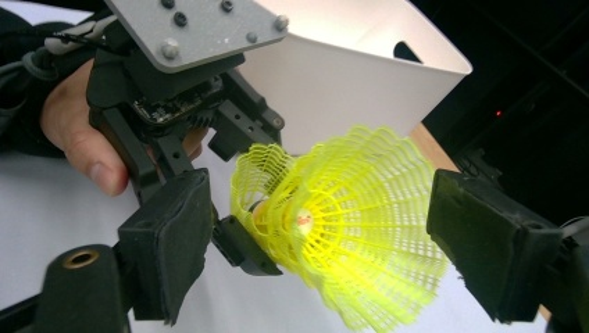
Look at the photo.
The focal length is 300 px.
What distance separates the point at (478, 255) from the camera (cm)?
7.8
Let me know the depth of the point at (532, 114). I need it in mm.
1319
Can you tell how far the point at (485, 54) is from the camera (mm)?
1243
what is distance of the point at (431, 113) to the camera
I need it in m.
1.452
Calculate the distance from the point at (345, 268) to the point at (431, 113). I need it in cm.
146.9
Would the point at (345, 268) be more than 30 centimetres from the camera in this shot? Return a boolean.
False
